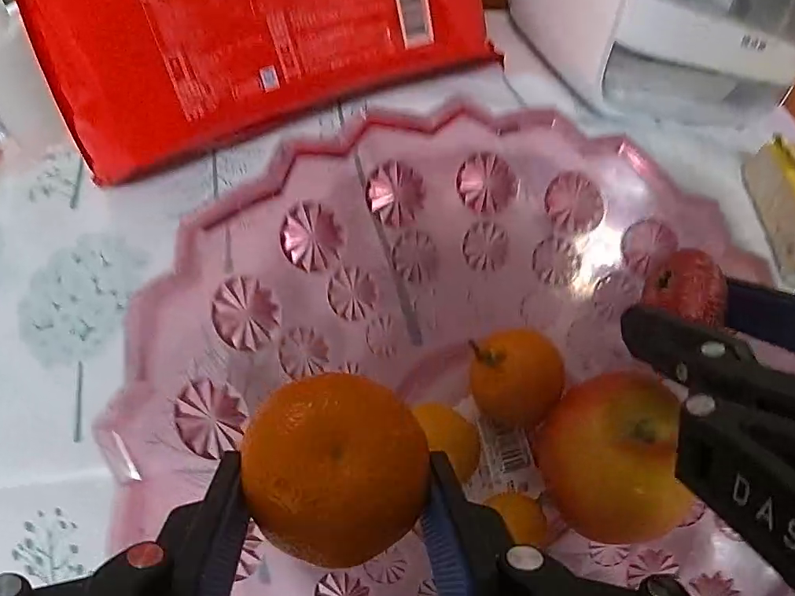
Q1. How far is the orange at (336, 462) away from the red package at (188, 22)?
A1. 23.5 cm

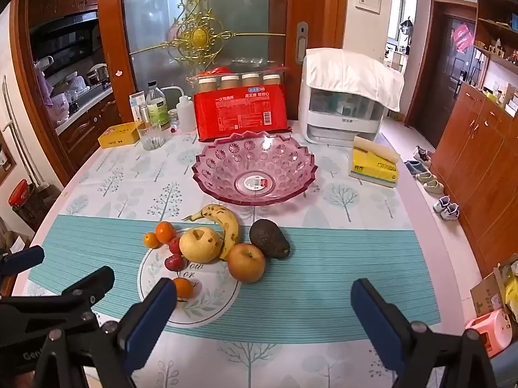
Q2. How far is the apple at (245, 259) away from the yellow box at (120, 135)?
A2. 70.0 cm

